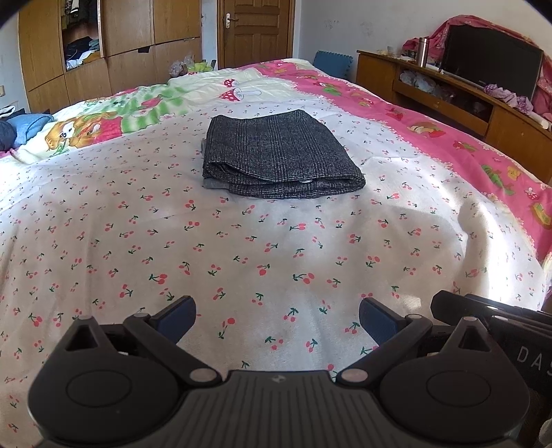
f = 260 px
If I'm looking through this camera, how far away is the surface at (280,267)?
Close to 22.8 cm.
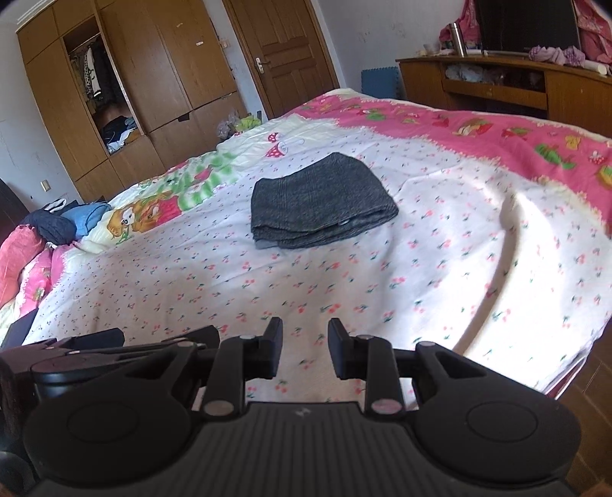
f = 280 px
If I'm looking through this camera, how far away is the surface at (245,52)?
Close to 232.9 cm.
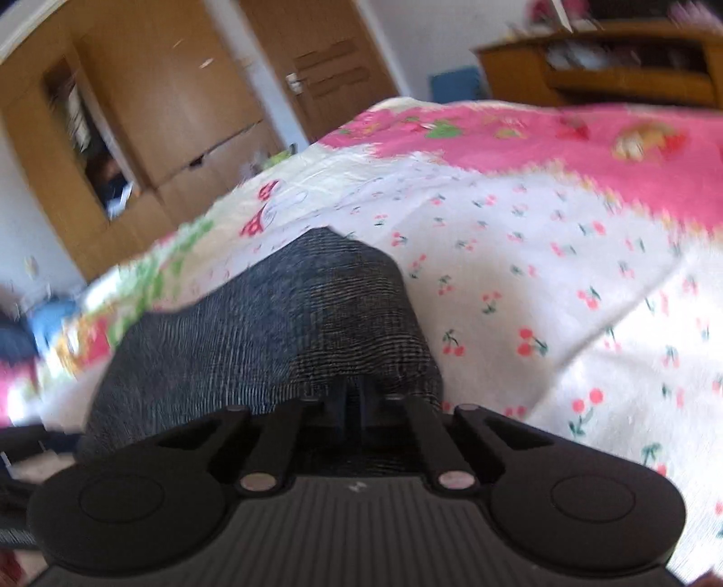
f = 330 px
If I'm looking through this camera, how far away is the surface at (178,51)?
Close to 143.8 cm.
